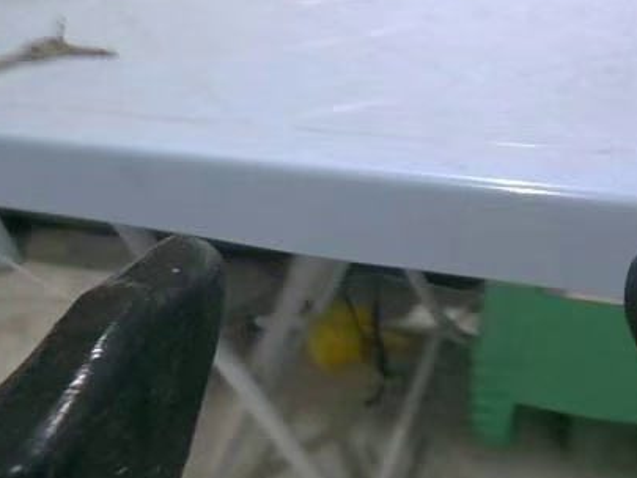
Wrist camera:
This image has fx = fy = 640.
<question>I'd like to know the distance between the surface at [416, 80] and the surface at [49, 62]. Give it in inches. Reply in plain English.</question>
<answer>My estimate is 8.8 in.</answer>
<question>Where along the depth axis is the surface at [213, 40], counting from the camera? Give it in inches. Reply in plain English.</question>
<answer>16.6 in.</answer>
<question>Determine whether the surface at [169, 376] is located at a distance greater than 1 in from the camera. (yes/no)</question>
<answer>yes</answer>
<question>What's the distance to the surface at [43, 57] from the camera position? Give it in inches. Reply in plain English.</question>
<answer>Somewhere near 16.0 in.</answer>
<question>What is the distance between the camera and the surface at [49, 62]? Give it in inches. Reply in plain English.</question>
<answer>The depth is 15.8 in.</answer>
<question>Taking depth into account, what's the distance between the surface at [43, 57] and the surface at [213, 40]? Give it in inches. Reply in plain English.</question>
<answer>Roughly 4.0 in in a straight line.</answer>
